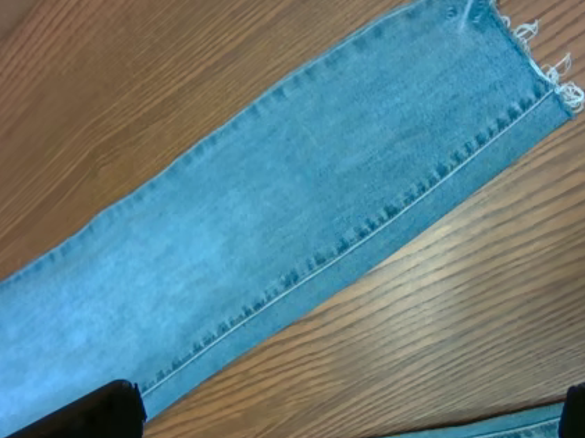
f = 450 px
Input: Robot self-check: advance 4.7 inches in gripper direction; still short of the denim at (370, 142)?
Options: Yes | No
Output: Yes
Input: How far to the side of the end effector does the denim at (370, 142) lie?
Output: right by 0.5 inches
